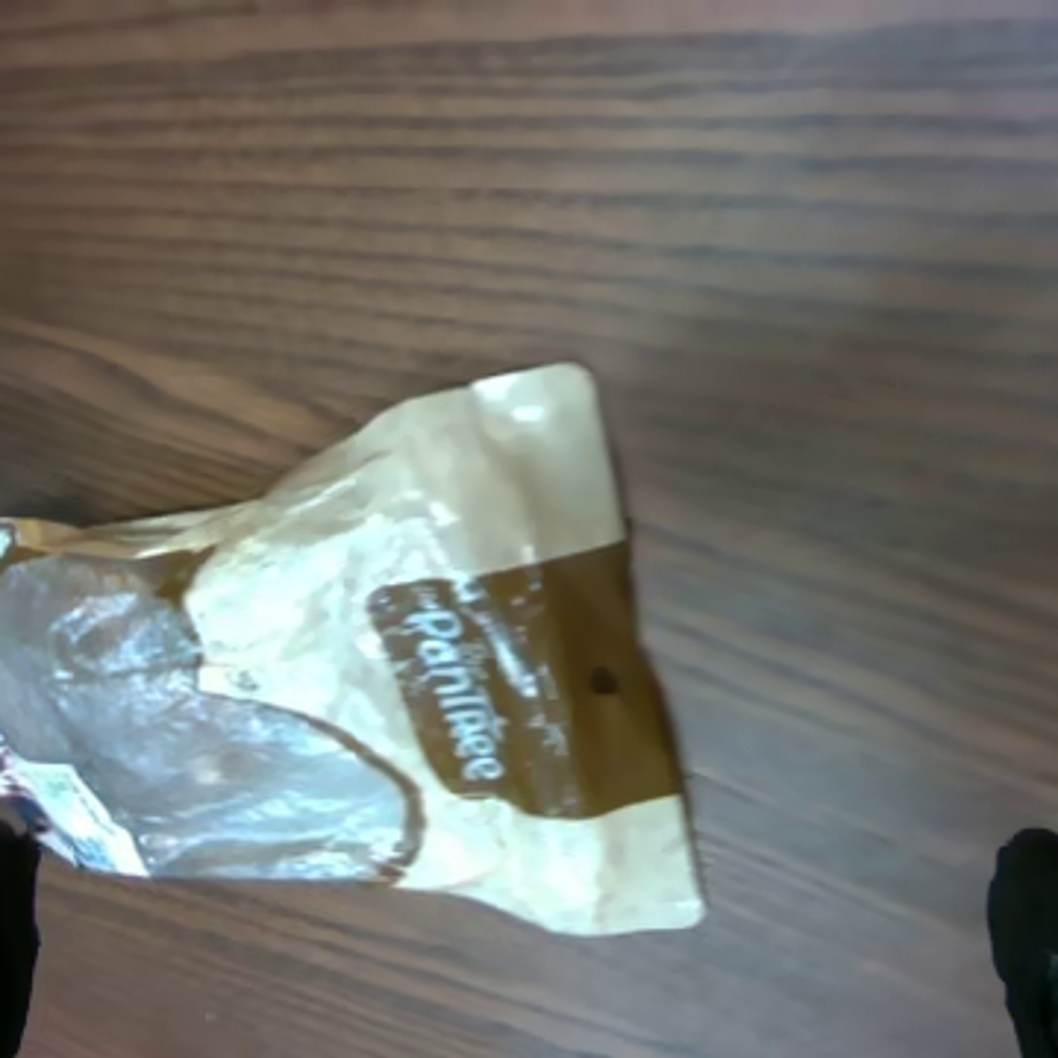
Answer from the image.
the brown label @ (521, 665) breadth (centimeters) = 6.0
